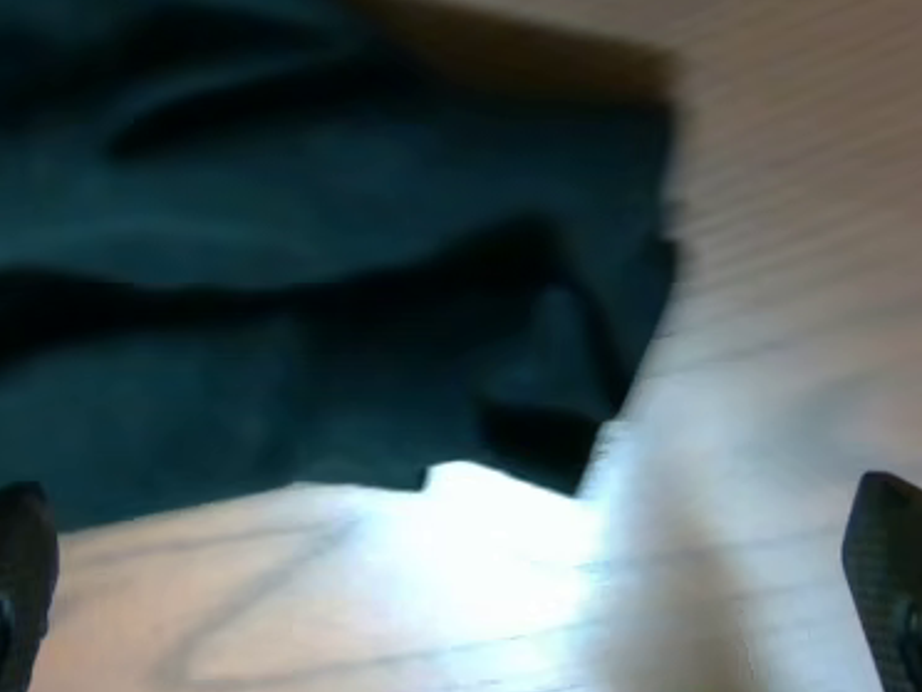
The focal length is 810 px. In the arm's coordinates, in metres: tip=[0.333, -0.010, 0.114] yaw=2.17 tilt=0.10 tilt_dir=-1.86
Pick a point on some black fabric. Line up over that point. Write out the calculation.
Black fabric: pixel (107, 241)
Where the gripper would land: (475, 225)
Gap right in the image ~ -0.098 m
Gap up in the image ~ -0.007 m
Image right, in the arm's axes = (cos(yaw), sin(yaw)) = (cos(2.17), sin(2.17)) = (-0.564, 0.826)
Image up, in the arm's axes = (-sin(yaw), cos(yaw)) = (-0.826, -0.564)
Move = gap right * image right + gap up * image up = -0.098 * (-0.564, 0.826) + (-0.007) * (-0.826, -0.564) = (0.061, -0.077) m
Target = tip + move = (0.333, -0.010) + (0.061, -0.077) = (0.394, -0.087) m
Length of the move = sqrt(0.061**2 + (-0.077)**2) = 0.098 m
Lined up already (within 0.02 m)? 0.098 >= 0.02, so no
